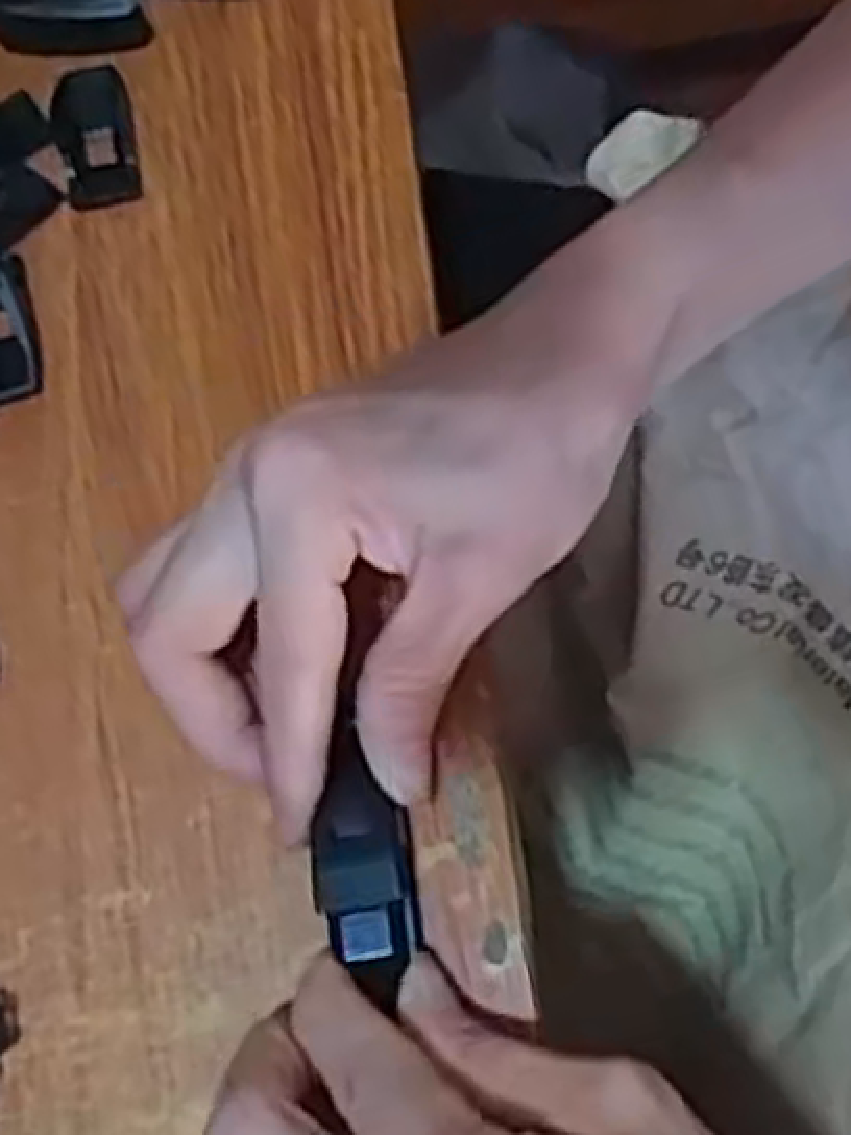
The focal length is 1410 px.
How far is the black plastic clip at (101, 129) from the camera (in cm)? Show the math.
Endpoints: (83, 68), (106, 208)
True size ≈ 3.8 cm
Size in the image = √((106 - 83)² + (208 - 68)²) = 142 px
Distance = focal length · true size / size in the image = 1410 · 3.8 / 142 = 37.7 cm
